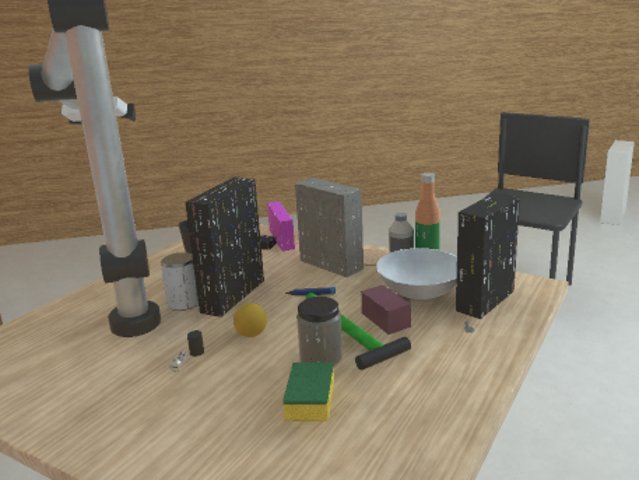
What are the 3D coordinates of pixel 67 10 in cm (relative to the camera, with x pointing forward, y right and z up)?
(99.9, -40.6, 37.1)

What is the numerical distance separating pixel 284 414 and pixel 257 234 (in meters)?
0.525

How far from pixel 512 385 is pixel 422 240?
500 mm

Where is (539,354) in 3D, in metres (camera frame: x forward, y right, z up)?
(2.484, 0.906, -0.474)

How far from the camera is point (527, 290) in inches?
53.19

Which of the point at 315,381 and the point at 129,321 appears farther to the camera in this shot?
the point at 129,321

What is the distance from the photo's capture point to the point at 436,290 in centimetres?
128.2

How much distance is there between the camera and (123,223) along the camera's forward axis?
3.917 ft

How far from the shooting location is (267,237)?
5.491ft

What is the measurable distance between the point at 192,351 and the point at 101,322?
268 millimetres

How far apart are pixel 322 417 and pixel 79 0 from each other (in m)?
0.777

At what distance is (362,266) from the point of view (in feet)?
4.914

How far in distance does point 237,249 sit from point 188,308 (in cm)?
16.6

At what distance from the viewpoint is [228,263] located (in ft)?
4.334

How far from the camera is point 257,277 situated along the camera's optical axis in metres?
1.444

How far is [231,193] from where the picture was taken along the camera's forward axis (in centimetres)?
129.7

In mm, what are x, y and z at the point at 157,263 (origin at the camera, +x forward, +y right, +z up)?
(1605, -416, -60)

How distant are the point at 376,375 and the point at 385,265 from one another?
0.373m

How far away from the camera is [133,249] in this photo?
123.0 centimetres
